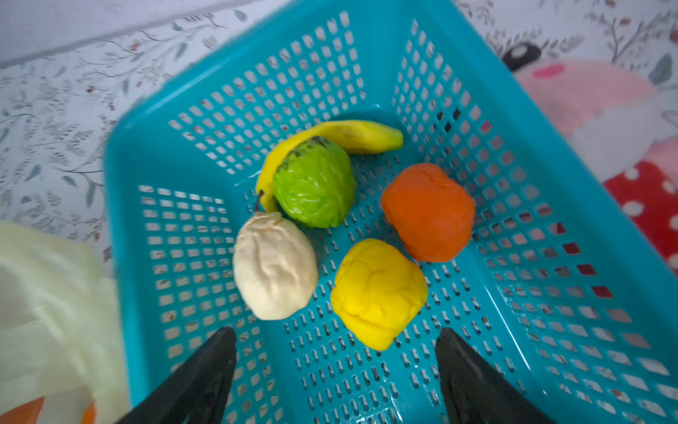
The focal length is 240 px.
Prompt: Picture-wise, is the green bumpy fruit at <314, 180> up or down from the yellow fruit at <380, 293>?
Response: up

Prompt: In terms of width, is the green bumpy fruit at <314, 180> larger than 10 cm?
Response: nope

